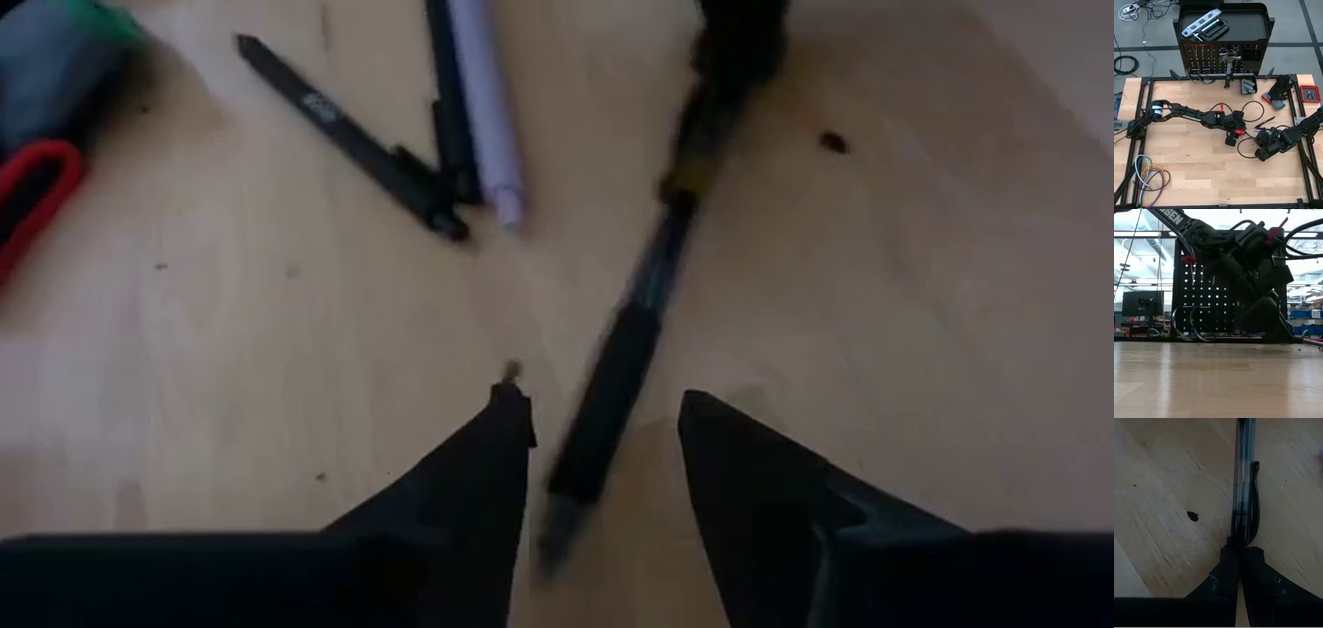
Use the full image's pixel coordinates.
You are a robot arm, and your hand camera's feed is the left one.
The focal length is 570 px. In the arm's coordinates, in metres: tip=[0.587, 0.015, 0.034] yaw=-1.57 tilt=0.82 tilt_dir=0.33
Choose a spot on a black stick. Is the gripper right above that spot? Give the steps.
Black stick: at (340, 135)
Spot straight below the gripper: (631, 435)
Error right in the image ≈ -0.085 m
Error up in the image ≈ 0.097 m
Image right, in the arm's axes = (cos(yaw), sin(yaw)) = (cos(-1.57), sin(-1.57)) = (0.001, -1.000)
Image up, in the arm's axes = (-sin(yaw), cos(yaw)) = (1.000, 0.001)
Move = error right * image right + error up * image up = -0.085 * (0.001, -1.000) + 0.097 * (1.000, 0.001) = (0.097, 0.085) m
New position = tip + move = (0.587, 0.015) + (0.097, 0.085) = (0.684, 0.100) m
Distance to move = sqrt(0.097^2 + 0.085^2) = 0.129 m
Lined up (within 0.02 m)? 0.129 >= 0.02, so no
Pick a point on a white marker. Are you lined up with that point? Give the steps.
White marker: at (484, 107)
Spot straight below the gripper: (631, 435)
Error right in the image ≈ -0.036 m
Error up in the image ≈ 0.095 m
Image right, in the arm's axes = (cos(yaw), sin(yaw)) = (cos(-1.57), sin(-1.57)) = (0.001, -1.000)
Image up, in the arm's axes = (-sin(yaw), cos(yaw)) = (1.000, 0.001)
Move = error right * image right + error up * image up = -0.036 * (0.001, -1.000) + 0.095 * (1.000, 0.001) = (0.095, 0.036) m
New position = tip + move = (0.587, 0.015) + (0.095, 0.036) = (0.682, 0.051) m
Distance to move = sqrt(0.095^2 + 0.036^2) = 0.102 m
Lined up (within 0.02 m)? 0.102 >= 0.02, so no
